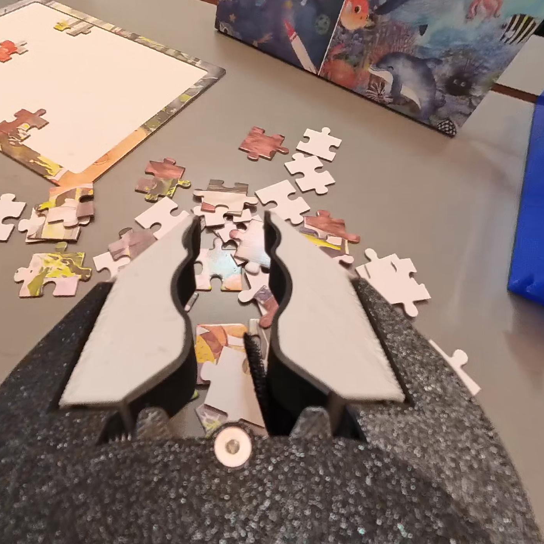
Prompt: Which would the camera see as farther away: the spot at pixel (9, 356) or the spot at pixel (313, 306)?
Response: The spot at pixel (9, 356).

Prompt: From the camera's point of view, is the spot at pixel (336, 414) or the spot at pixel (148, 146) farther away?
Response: The spot at pixel (148, 146).

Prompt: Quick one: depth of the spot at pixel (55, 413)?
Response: About 0.058 m.

